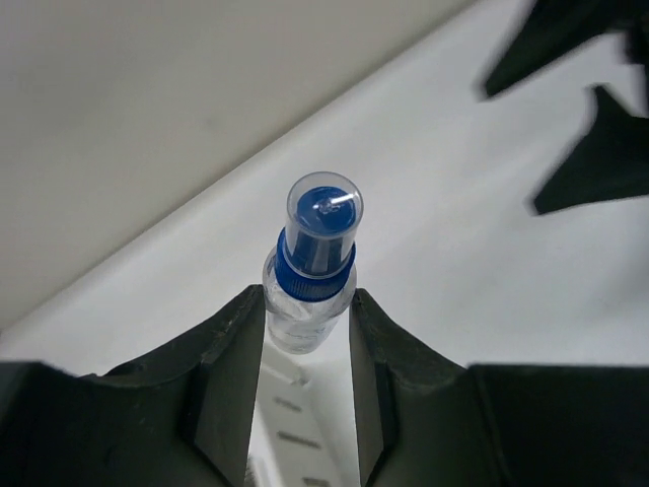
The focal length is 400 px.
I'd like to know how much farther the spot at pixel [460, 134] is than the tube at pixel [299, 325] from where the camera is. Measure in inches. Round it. 14 inches.
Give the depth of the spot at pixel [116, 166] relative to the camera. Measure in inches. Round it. 22 inches.
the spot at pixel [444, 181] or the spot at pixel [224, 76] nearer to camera The spot at pixel [444, 181].
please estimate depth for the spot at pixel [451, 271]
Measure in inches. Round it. 16 inches.
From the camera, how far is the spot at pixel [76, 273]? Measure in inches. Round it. 25 inches.
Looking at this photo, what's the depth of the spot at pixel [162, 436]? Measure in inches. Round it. 2 inches.
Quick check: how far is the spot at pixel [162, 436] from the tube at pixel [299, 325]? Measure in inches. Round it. 3 inches.
